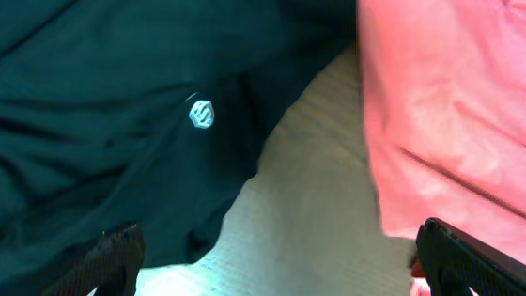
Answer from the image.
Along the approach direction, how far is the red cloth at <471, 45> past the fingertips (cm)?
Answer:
about 21.4cm
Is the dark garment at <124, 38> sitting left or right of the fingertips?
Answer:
left
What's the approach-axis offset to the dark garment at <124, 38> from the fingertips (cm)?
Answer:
about 18.0cm
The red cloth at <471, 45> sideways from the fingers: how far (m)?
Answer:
right 0.175m
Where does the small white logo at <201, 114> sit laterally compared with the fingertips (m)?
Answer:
left 0.057m
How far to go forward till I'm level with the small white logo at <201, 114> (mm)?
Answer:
about 128mm
